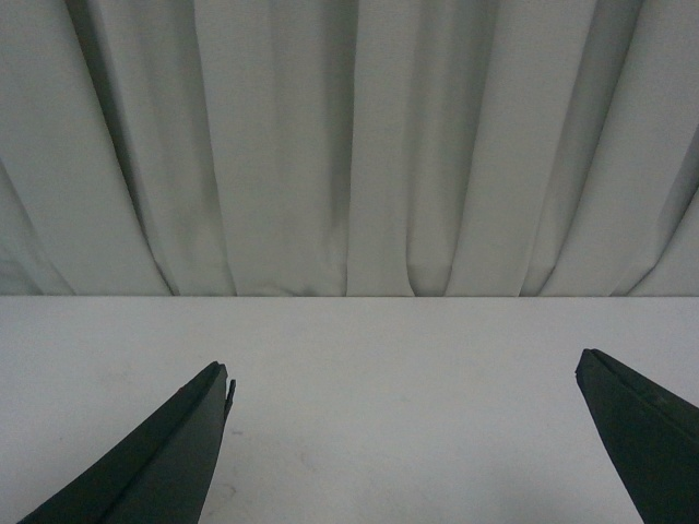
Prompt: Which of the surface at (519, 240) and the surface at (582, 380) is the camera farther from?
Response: the surface at (519, 240)

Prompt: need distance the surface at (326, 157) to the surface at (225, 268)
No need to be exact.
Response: 198mm

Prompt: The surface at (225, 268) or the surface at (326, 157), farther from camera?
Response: the surface at (225, 268)

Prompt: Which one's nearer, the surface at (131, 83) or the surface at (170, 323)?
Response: the surface at (131, 83)

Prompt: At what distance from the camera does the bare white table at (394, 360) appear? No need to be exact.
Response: 474mm

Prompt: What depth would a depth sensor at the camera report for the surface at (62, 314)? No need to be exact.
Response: 544mm

